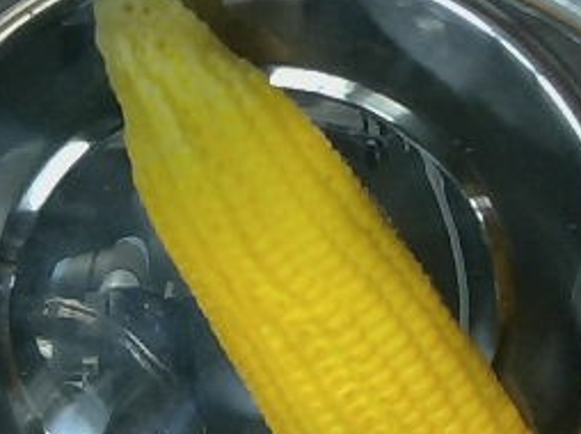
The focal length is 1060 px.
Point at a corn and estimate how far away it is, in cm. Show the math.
Position in the image: (387, 412)
Edge pixels: (240, 373), (412, 257)
Size in the image = sqrt((412 - 240)**2 + (373 - 257)**2) = 207 px
Real size ~ 4.5 cm
Distance = focal length * real size / size in the image = 1060 * 4.5 / 207 = 23.0 cm
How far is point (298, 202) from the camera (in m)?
0.22
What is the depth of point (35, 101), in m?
0.25
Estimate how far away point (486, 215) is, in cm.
27.6
